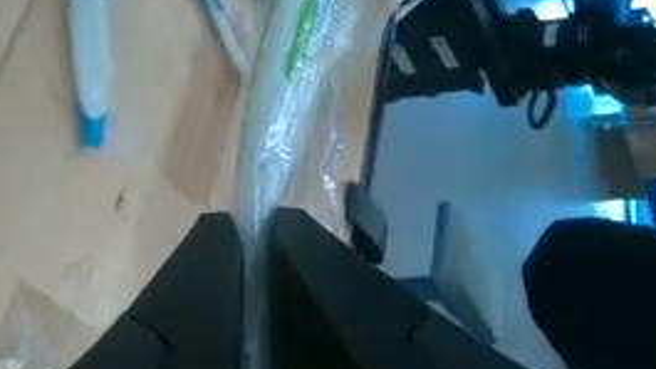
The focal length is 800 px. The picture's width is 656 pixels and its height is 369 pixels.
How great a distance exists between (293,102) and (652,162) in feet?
13.38

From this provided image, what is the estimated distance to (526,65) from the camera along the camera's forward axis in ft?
2.68

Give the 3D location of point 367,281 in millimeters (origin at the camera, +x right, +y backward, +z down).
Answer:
(4, -86, 10)

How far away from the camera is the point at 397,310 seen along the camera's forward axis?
0.260ft

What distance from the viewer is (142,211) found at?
1.064 ft

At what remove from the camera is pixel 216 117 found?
0.38 m

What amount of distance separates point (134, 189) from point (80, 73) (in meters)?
0.06

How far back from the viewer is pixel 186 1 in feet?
1.20

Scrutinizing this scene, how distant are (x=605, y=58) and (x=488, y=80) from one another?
0.10m

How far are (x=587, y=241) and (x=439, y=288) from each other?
0.16m

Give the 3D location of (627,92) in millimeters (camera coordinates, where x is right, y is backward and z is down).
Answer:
(264, -774, -85)

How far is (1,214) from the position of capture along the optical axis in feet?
0.84

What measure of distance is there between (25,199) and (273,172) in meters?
0.19

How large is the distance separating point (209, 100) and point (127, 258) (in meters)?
0.10

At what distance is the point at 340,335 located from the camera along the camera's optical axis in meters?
0.07

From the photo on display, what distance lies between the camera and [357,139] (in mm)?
525

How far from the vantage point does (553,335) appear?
2.996ft

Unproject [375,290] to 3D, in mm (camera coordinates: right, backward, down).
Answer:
(4, -84, 10)
